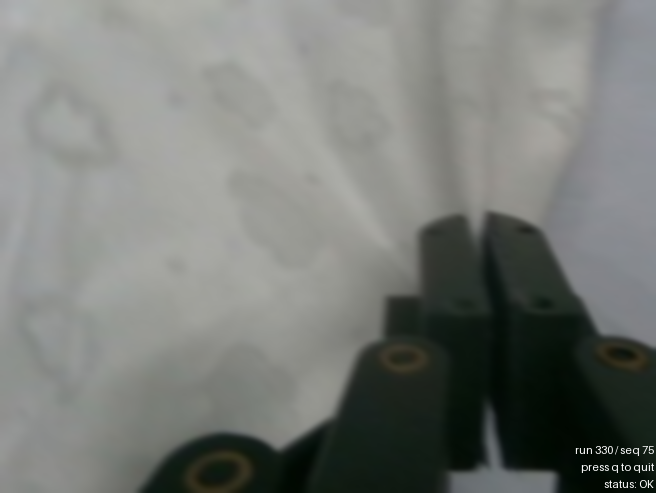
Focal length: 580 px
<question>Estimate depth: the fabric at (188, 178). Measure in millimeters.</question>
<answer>125 millimetres</answer>
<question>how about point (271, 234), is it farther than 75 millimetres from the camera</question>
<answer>Yes</answer>
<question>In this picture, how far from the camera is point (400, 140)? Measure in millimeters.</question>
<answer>118 millimetres</answer>
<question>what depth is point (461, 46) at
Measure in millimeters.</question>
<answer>125 millimetres</answer>
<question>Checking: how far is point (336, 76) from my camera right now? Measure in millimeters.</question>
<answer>131 millimetres</answer>
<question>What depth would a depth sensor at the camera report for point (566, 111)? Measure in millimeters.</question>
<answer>116 millimetres</answer>
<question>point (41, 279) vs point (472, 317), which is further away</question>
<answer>Point (41, 279)</answer>
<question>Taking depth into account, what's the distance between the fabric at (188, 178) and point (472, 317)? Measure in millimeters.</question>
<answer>74 millimetres</answer>
